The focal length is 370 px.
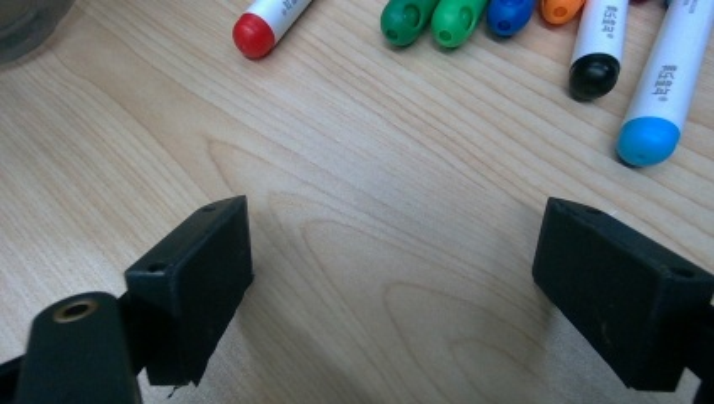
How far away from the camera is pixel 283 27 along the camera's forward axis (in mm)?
140

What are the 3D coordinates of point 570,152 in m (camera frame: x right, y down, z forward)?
(0.071, -0.016, 0.120)

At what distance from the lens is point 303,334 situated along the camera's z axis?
0.095 metres

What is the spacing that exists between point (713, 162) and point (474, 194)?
0.264 ft

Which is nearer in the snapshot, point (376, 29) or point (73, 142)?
point (73, 142)

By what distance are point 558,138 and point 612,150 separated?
0.69 inches

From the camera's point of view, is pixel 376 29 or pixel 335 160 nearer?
pixel 335 160

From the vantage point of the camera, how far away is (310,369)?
0.297 feet

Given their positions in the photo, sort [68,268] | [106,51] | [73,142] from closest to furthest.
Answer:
[68,268]
[73,142]
[106,51]

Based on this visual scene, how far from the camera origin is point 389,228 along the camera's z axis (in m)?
0.108

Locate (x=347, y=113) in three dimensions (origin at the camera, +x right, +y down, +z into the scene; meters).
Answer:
(-0.003, -0.031, 0.129)

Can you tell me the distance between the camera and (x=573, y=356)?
92 millimetres

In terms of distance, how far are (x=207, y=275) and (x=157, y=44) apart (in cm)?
12.1

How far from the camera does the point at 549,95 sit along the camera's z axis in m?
0.132

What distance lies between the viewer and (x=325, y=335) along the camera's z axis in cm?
9.4

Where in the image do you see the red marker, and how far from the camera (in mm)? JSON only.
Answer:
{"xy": [263, 22], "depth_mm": 132}

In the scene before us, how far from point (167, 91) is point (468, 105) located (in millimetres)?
110

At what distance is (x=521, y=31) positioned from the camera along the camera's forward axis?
0.486ft
